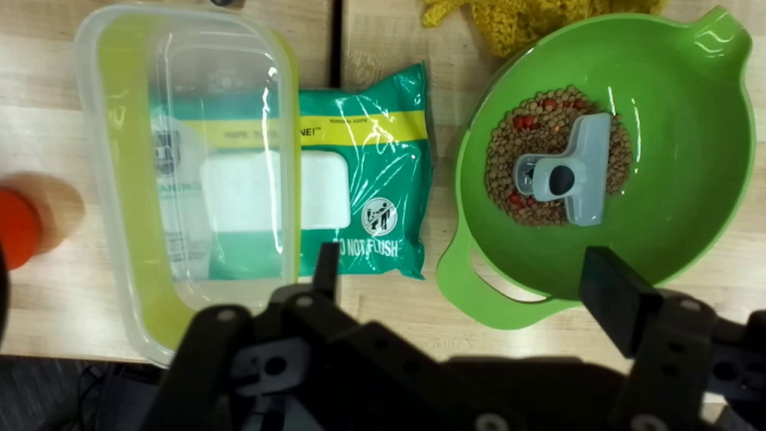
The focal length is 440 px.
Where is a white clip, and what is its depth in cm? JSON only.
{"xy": [589, 173], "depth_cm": 33.8}
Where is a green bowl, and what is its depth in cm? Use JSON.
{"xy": [683, 143], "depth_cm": 32.3}
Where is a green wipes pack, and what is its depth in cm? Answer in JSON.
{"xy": [383, 180], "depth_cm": 33.4}
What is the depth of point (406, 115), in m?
0.32
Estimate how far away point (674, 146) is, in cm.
33.0
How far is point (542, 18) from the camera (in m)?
0.29
